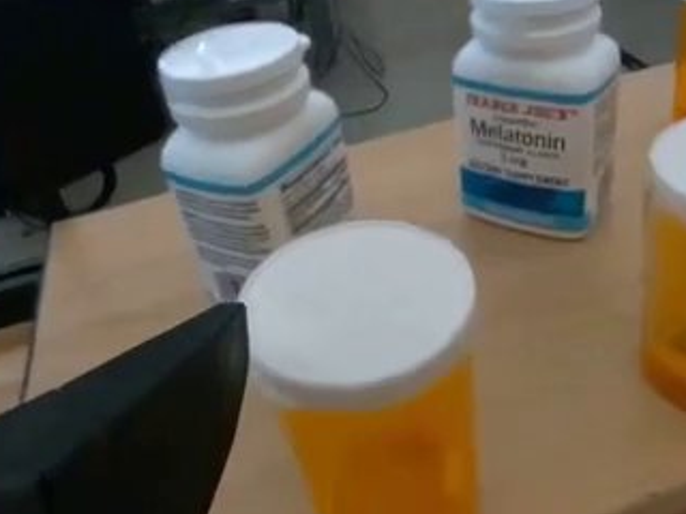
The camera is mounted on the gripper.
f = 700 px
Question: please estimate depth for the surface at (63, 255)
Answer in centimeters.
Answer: 27.7 centimeters

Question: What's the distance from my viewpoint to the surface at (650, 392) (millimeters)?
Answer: 178 millimeters

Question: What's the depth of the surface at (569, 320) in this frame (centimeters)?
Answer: 20.5 centimeters

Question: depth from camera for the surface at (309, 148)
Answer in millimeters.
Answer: 198 millimeters

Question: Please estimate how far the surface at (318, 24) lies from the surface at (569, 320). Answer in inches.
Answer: 100.9 inches

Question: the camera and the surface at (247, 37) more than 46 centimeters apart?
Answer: nope

